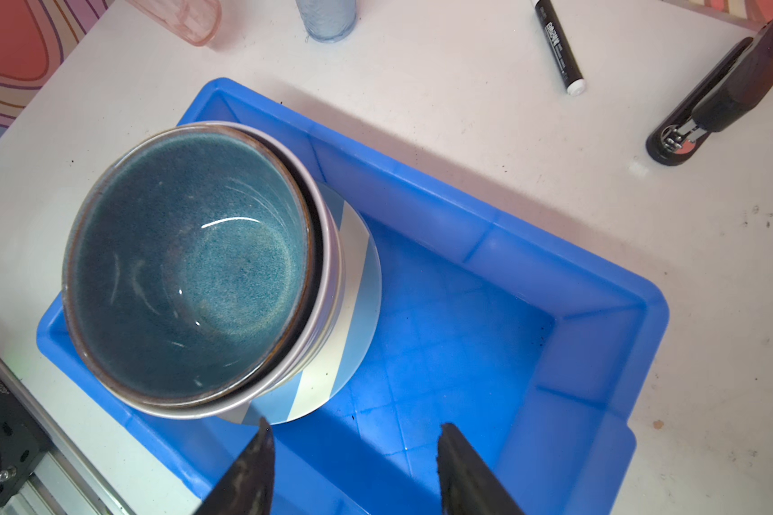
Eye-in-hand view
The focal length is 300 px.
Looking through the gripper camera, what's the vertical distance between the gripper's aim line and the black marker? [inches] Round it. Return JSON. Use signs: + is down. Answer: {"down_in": -5}
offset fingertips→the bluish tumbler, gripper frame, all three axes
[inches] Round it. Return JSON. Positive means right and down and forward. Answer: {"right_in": -1, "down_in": -7, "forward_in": 14}
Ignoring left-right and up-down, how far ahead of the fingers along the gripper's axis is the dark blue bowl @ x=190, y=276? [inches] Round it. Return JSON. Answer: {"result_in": 5}
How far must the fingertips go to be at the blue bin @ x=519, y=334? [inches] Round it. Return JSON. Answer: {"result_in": 9}
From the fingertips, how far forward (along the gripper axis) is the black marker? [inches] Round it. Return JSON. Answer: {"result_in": 12}
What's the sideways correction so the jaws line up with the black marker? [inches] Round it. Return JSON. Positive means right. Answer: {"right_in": 9}
